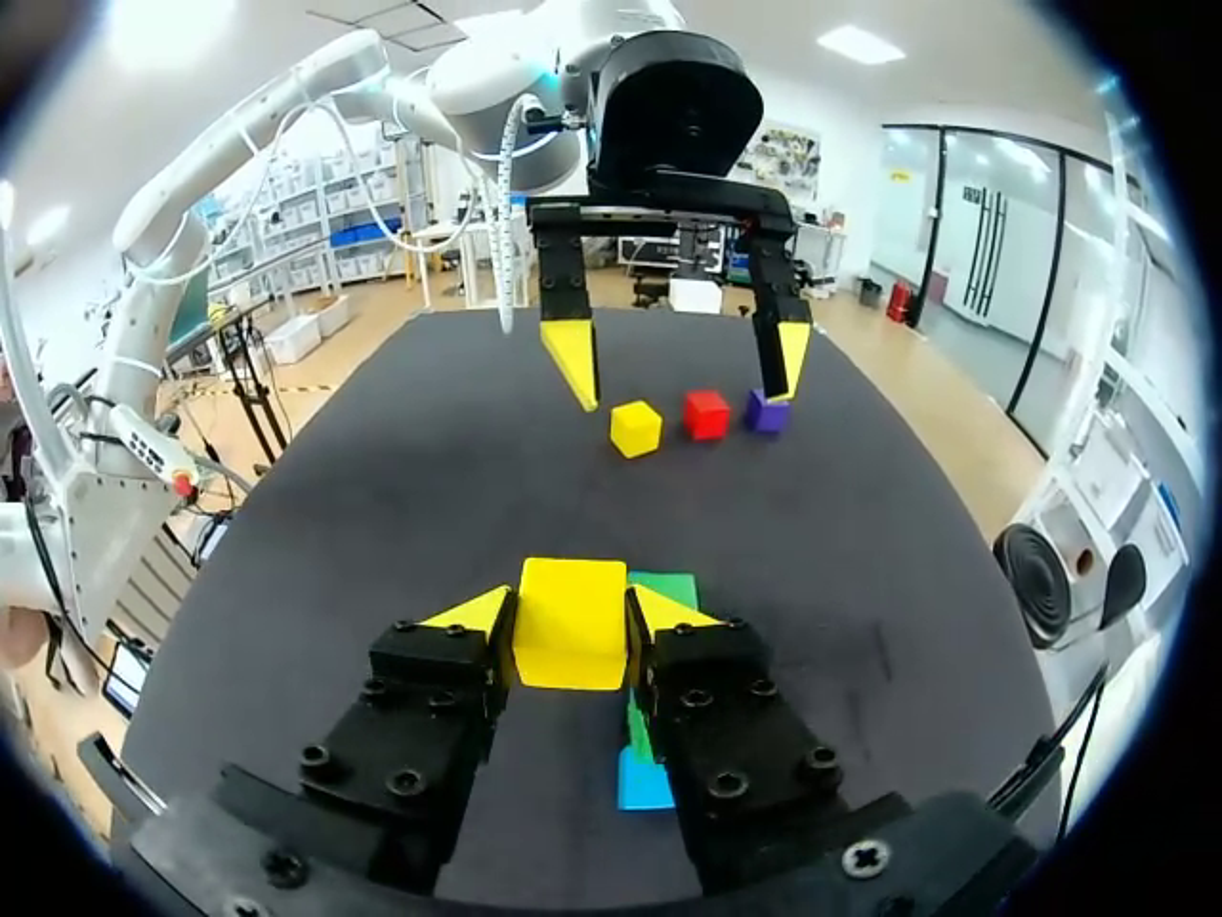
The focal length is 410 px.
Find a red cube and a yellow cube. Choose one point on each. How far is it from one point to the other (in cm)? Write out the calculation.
Red cube: pixel (707, 411), depth ≈ 32.9 cm
Yellow cube: pixel (634, 421), depth ≈ 31.4 cm
Gap across the image ≈ 6.5 cm
Depth gap = 32.9 - 31.4 = 1.5 cm
Distance = √(gap across the image² + depth gap²) = √(6.5² + 1.5²) = 6.7 cm
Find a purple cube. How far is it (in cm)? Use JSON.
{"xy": [766, 415], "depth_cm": 34.3}
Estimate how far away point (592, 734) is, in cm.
15.8
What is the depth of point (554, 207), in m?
0.163
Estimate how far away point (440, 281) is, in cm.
352.9
